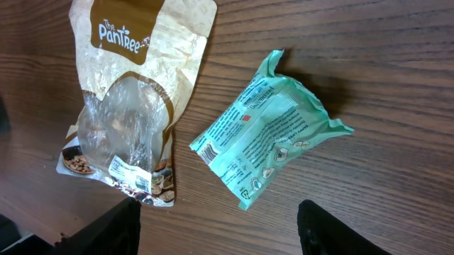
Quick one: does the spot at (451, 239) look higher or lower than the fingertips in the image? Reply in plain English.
The spot at (451, 239) is lower in the image.
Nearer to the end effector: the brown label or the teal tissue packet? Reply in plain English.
Out of the teal tissue packet and the brown label, the TCP is closer to the teal tissue packet.
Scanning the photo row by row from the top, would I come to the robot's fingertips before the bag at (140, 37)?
No.
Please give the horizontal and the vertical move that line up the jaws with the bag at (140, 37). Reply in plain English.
Relative to where the gripper currently aims, the bag at (140, 37) lies 0.070 meters to the left and 0.059 meters up.
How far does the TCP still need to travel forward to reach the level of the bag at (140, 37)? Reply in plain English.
The forward distance from the fingertips along the tool axis to the bag at (140, 37) is 0.129 meters.
